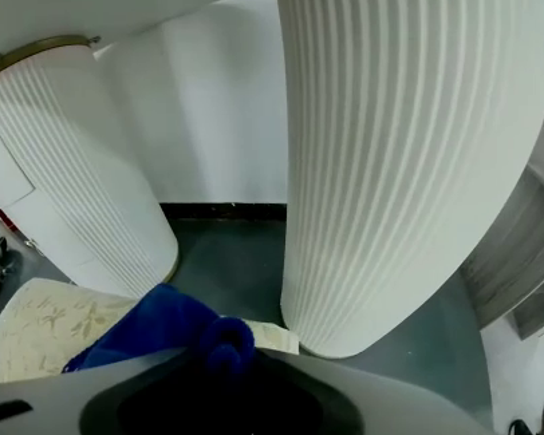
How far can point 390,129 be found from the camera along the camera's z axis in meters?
0.142

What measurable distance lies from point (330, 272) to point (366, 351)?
353mm

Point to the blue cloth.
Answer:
(161, 319)

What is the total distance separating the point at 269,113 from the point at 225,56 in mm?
194

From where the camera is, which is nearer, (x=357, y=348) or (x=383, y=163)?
(x=383, y=163)

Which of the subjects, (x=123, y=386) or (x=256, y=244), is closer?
(x=123, y=386)

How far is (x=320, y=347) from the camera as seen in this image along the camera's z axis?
0.393 m

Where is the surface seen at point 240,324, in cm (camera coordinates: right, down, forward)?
(-1.4, 5.3, 9.1)

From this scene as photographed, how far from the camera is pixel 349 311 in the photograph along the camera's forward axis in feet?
0.929

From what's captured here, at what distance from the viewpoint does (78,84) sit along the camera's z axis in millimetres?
244

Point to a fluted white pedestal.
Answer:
(401, 103)

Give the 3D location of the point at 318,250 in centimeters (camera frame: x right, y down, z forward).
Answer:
(6.2, 4.3, 26.8)

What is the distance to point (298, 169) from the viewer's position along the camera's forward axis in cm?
25.3

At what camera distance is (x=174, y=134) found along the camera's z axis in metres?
0.606

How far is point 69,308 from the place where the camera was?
0.354ft

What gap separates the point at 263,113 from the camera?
56.5 centimetres

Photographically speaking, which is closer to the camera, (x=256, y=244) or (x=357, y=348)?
(x=357, y=348)

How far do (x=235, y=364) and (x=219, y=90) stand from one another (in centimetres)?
63.3

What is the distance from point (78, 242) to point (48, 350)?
36.0 centimetres
